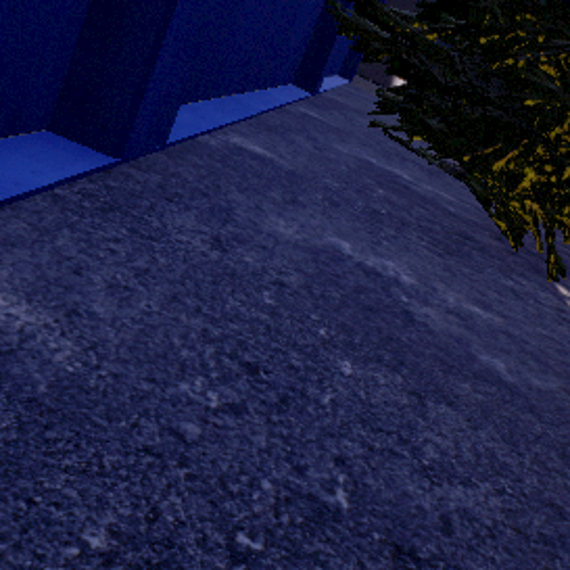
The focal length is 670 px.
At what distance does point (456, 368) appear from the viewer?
12.6ft

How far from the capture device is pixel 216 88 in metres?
8.62

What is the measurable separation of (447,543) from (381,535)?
269 millimetres

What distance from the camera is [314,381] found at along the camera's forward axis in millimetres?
3168

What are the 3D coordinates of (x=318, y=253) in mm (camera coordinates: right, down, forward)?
(273, -238, 4837)

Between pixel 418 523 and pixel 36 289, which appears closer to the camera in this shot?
pixel 418 523

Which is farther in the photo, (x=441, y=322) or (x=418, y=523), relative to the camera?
(x=441, y=322)

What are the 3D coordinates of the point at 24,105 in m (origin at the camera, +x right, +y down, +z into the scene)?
(-1.55, -1.14, 4.51)

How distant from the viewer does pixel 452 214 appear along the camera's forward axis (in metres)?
8.20

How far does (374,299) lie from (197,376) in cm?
180

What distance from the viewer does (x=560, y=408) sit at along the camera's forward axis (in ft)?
12.7

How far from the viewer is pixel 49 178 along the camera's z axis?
164 inches

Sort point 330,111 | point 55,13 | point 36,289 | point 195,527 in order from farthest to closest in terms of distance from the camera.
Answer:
point 330,111 > point 55,13 > point 36,289 > point 195,527

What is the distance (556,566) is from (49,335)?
2115 millimetres

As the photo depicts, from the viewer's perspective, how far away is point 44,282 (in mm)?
3163

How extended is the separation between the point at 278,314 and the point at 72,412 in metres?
1.42

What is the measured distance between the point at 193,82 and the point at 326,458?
5828mm

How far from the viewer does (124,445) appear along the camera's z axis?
238 cm

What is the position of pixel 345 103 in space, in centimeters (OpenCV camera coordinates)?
(152, -441, 1583)

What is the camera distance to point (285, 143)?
8176 mm

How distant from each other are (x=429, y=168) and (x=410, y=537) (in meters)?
9.59

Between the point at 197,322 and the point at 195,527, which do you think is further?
the point at 197,322

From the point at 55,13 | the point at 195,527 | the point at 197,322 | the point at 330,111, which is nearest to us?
the point at 195,527
